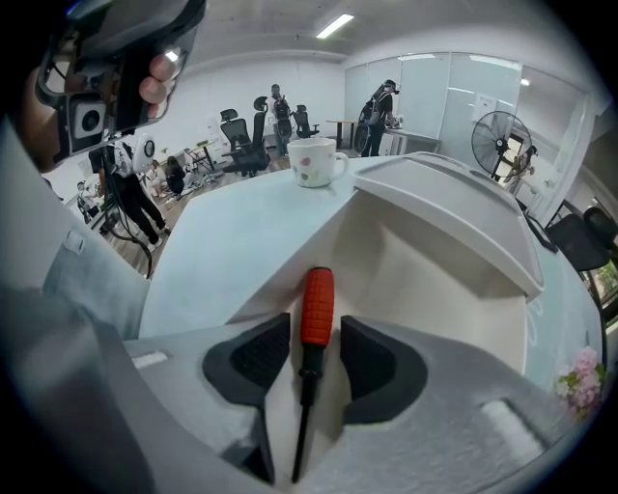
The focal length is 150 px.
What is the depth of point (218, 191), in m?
0.35
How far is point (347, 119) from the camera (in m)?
3.85
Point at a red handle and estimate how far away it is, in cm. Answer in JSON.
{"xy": [319, 301], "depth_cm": 10.4}
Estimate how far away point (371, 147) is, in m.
2.16
